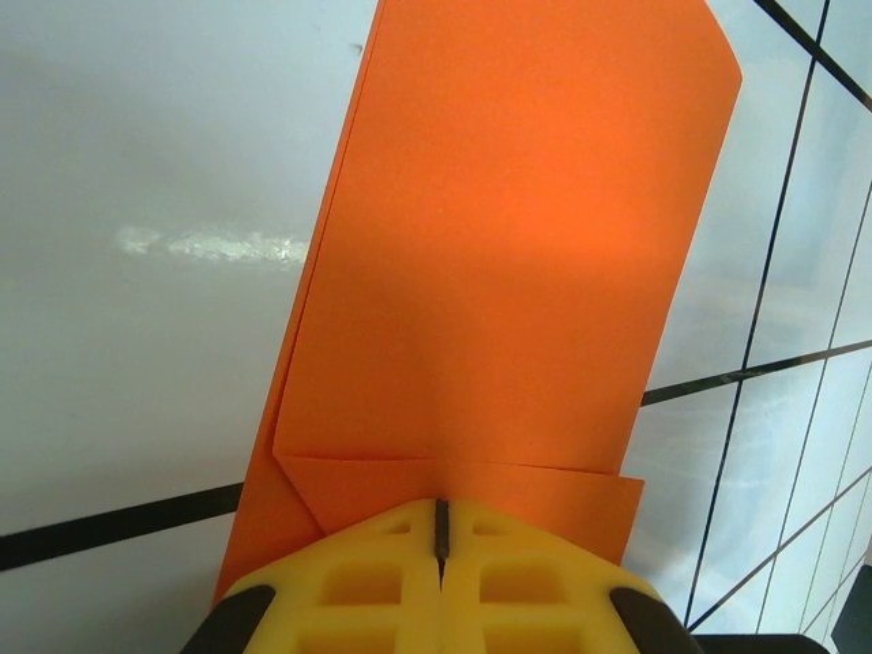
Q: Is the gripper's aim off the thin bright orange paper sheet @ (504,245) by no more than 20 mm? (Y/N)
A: N
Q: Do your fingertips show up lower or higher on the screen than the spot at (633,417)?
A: In the photo, the fingertips appear lower than the spot at (633,417).
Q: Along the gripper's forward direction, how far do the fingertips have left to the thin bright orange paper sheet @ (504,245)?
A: 0.8 in along the approach axis.
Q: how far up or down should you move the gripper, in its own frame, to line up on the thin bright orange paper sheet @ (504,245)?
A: Go 1.8 in up.
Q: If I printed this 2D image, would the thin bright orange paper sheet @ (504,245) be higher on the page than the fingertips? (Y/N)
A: Y.
